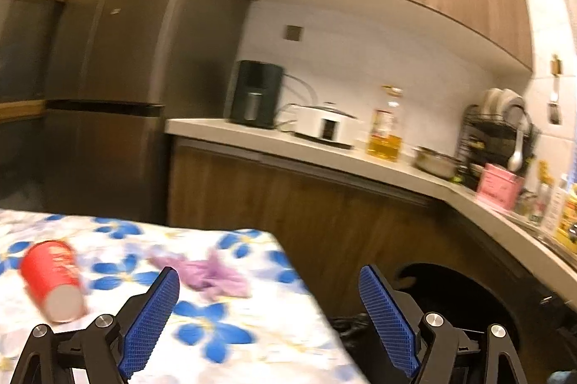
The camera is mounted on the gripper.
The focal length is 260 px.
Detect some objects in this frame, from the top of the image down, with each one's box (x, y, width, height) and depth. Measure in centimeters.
black air fryer: [230, 60, 54, 69], 102.3 cm
cooking oil bottle: [367, 85, 36, 76], 101.2 cm
white toaster: [294, 103, 66, 46], 94.4 cm
metal pot: [414, 147, 46, 33], 96.3 cm
purple cloth: [149, 249, 101, 52], 32.3 cm
black trash can: [394, 263, 126, 88], 29.6 cm

